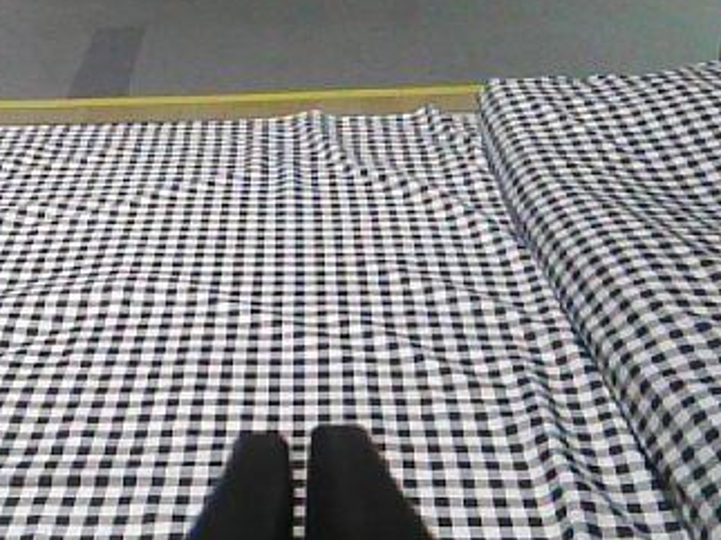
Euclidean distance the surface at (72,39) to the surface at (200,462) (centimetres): 307
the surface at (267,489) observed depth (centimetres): 10
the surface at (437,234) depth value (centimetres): 118
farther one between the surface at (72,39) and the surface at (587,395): surface at (72,39)
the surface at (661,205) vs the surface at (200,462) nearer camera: surface at (200,462)
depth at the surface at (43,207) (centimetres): 125
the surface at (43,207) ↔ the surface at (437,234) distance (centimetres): 45
